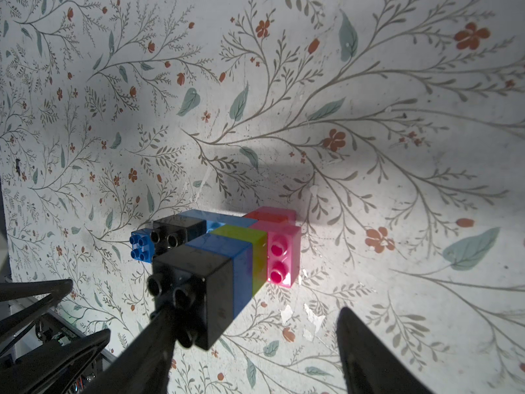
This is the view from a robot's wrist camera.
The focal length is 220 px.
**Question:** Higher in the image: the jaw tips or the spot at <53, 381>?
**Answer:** the jaw tips

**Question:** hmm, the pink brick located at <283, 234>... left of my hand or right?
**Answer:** right

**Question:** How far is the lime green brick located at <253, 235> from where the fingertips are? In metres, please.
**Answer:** roughly 0.04 metres

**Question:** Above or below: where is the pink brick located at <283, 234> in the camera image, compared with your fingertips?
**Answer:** above

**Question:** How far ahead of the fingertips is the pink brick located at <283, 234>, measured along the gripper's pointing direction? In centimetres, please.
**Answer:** roughly 5 centimetres

